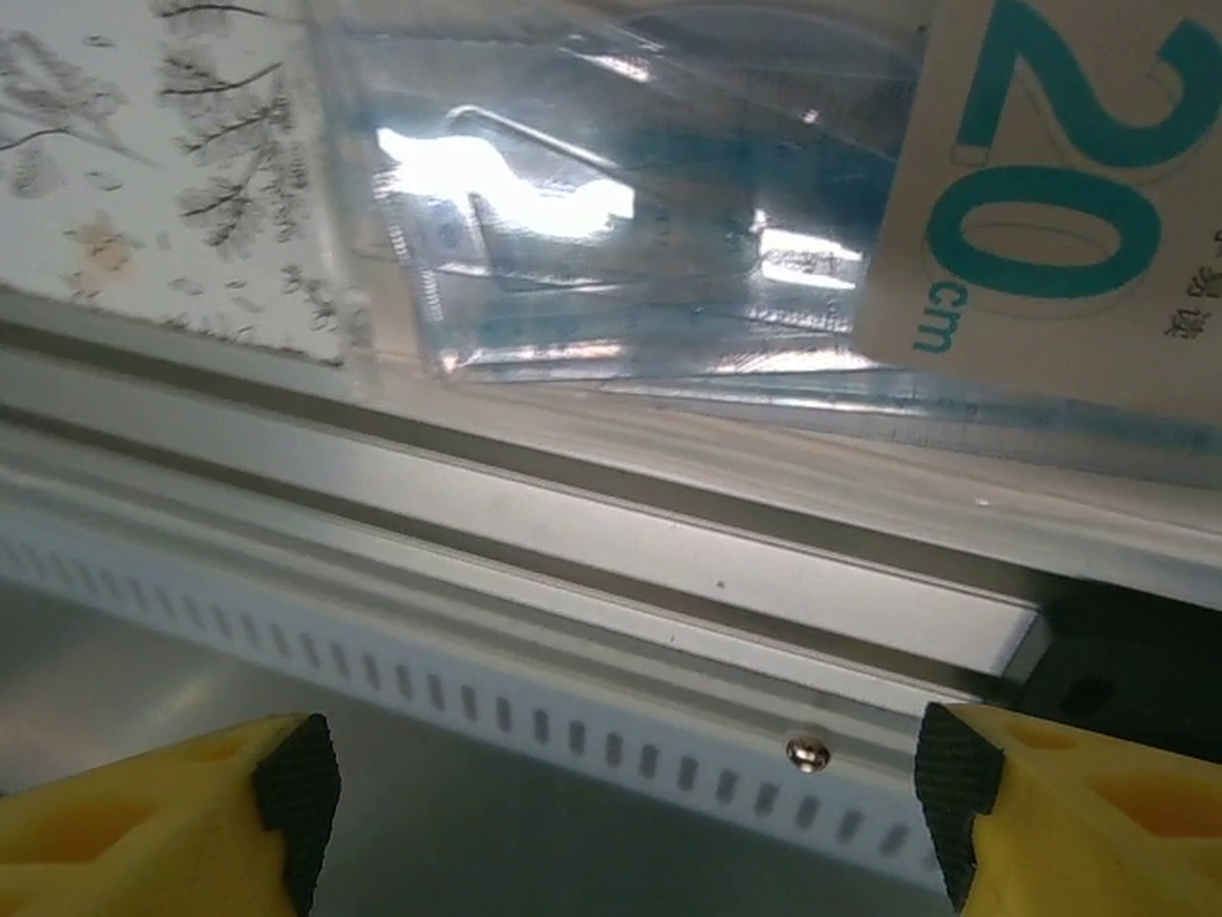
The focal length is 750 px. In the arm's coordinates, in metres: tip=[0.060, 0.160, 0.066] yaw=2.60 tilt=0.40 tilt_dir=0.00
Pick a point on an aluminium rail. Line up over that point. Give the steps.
Aluminium rail: at (671, 554)
Where the gripper would land: (731, 464)
Error right in the picture ~ -0.011 m
Error up in the picture ~ -0.026 m
Picture right, in the arm's axes = (cos(yaw), sin(yaw)) = (cos(2.60), sin(2.60)) = (-0.857, 0.516)
Picture up, in the arm's axes = (-sin(yaw), cos(yaw)) = (-0.516, -0.857)
Move = error right * picture right + error up * picture up = -0.011 * (-0.857, 0.516) + (-0.026) * (-0.516, -0.857) = (0.023, 0.017) m
New position = tip + move = (0.060, 0.160) + (0.023, 0.017) = (0.083, 0.177) m
Distance to move = sqrt(0.023**2 + 0.017**2) = 0.029 m
Lined up already (within 0.02 m)? 0.029 >= 0.02, so no
